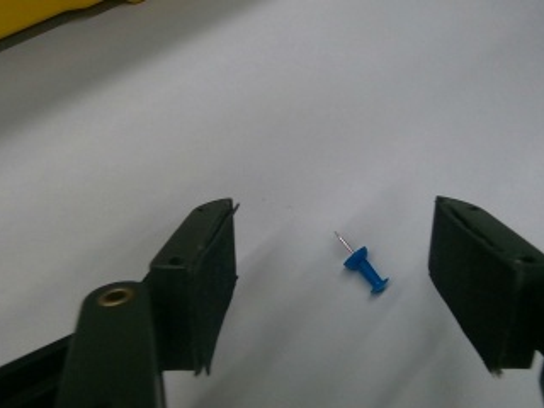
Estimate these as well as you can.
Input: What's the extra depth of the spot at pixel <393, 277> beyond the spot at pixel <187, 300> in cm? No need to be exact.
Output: approx. 5 cm
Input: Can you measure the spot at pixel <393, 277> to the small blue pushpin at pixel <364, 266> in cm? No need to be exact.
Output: approx. 1 cm
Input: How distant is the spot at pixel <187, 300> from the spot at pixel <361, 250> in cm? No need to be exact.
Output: approx. 6 cm
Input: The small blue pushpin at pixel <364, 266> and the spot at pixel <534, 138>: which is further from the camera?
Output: the spot at pixel <534, 138>
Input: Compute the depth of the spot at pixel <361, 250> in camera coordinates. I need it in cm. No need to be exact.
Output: approx. 11 cm
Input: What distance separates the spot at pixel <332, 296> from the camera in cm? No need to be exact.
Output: approx. 11 cm
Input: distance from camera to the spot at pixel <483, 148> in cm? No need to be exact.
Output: approx. 14 cm
